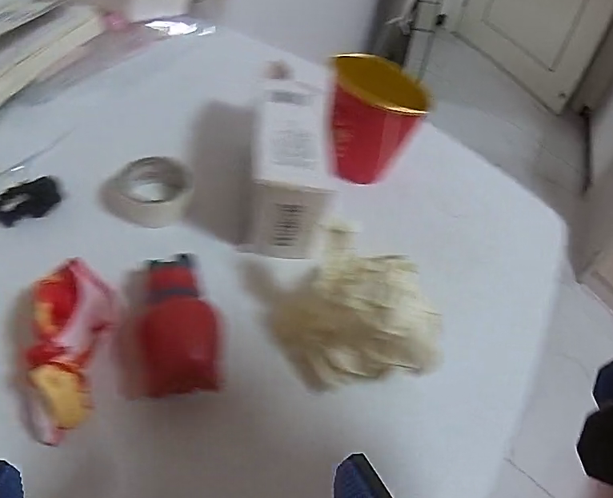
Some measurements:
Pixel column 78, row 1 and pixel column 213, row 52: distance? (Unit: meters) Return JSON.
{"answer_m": 0.146}
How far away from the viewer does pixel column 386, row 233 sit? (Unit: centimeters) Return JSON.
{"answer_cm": 34.7}
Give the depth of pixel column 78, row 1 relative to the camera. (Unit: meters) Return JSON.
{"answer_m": 0.411}
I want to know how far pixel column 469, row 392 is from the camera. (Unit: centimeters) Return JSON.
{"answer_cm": 28.4}
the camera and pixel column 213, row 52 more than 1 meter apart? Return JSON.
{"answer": false}
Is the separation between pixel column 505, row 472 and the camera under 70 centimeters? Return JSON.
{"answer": false}
